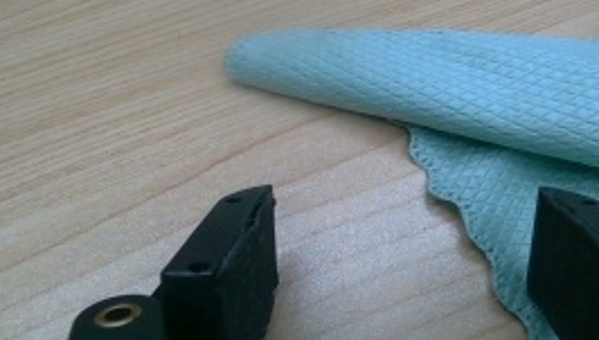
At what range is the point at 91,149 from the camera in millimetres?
134

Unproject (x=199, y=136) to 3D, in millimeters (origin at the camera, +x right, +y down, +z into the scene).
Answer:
(-26, -9, 133)

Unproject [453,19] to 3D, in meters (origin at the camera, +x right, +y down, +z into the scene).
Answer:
(0.048, -0.047, 0.149)

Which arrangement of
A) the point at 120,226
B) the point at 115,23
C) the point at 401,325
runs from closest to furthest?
the point at 401,325, the point at 120,226, the point at 115,23

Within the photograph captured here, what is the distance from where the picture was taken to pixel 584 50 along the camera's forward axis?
0.107 metres

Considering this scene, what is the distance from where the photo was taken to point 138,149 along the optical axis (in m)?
0.132

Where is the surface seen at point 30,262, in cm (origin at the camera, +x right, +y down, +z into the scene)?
(-6.1, 2.1, 11.7)

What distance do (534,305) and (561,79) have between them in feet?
0.170

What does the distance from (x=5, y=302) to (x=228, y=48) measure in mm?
86

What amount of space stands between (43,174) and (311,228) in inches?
2.75

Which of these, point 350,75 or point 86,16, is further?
point 86,16

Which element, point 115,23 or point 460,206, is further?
point 115,23

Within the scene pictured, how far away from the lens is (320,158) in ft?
0.412

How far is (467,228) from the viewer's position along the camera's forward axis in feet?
0.356

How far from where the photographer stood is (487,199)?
10.9cm

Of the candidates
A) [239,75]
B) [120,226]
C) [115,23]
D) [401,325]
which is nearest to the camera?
[401,325]

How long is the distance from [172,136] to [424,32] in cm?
7.3

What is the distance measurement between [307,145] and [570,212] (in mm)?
69

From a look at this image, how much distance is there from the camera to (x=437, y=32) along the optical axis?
131mm

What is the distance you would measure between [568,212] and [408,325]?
41 millimetres

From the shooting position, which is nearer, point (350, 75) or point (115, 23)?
point (350, 75)

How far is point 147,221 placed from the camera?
120 millimetres

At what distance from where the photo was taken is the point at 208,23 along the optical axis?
157 millimetres
